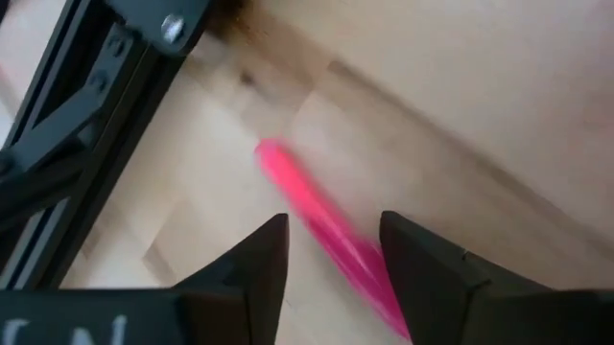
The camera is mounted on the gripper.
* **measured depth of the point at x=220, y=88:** 6 in
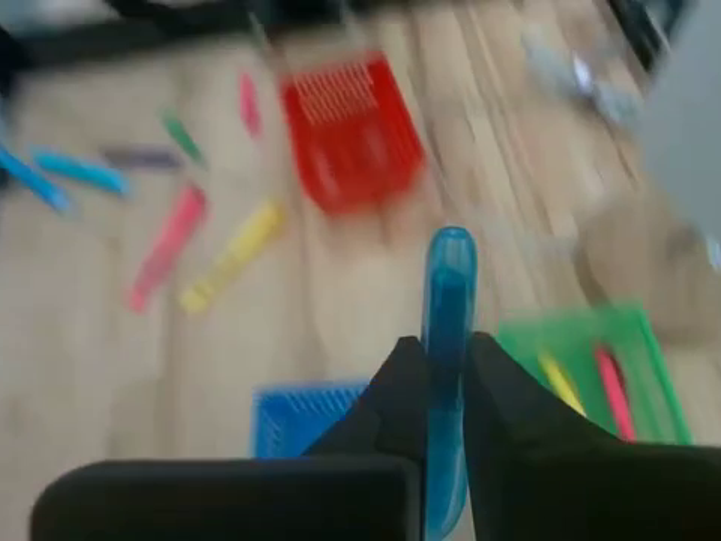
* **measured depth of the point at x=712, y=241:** 10 in
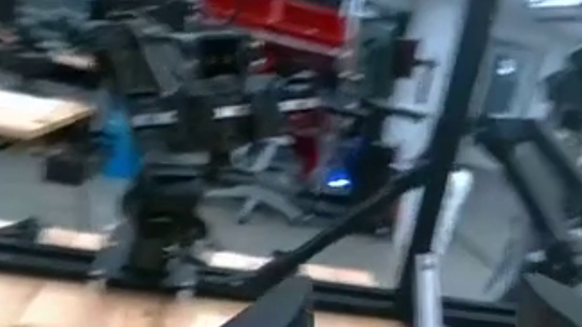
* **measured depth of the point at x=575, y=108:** 167 in
